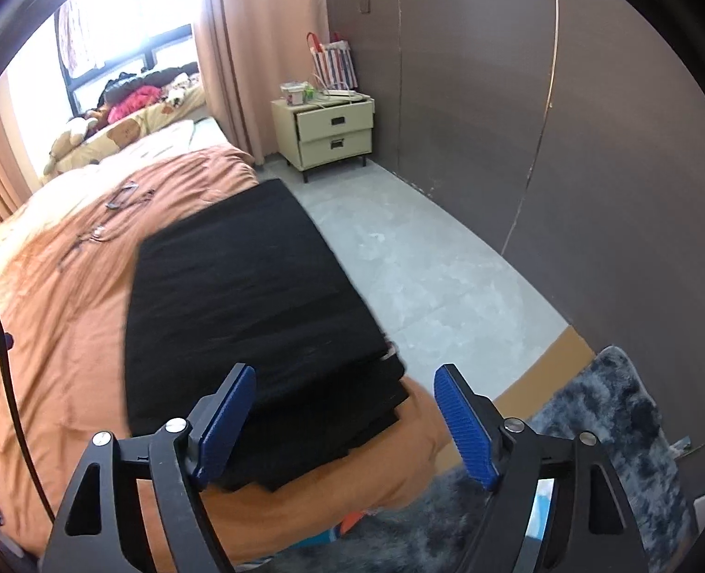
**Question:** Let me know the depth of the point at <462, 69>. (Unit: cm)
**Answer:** About 84.4 cm.

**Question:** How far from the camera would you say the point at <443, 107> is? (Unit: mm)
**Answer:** About 1036 mm.

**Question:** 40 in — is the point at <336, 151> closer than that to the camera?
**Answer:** No.

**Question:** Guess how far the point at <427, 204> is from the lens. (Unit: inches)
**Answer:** About 55.6 in.

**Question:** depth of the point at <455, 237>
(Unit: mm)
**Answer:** About 1232 mm.

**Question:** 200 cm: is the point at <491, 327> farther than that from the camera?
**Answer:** No.

